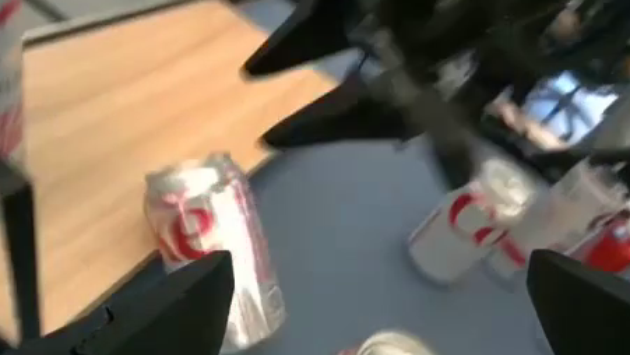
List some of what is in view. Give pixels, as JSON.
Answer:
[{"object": "tilted can", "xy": [250, 271]}]

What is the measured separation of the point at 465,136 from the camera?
198 mm

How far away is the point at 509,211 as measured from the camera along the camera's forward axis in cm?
38.3

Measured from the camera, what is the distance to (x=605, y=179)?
42.0cm

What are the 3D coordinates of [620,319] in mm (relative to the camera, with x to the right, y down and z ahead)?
(52, 24, 72)

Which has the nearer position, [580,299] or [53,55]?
[580,299]

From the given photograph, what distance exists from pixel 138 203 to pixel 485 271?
37.3cm

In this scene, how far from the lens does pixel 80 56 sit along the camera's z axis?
387mm

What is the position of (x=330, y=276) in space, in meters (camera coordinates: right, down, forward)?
(0.014, 0.088, 0.400)

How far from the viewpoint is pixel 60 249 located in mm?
268

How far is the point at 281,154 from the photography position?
48.7cm

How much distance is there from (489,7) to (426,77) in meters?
0.047

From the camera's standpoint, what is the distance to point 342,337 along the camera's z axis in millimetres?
360

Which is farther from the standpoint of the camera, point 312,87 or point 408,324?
point 312,87

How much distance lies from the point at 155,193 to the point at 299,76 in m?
0.290

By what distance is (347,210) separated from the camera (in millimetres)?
469

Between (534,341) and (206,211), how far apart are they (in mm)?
376
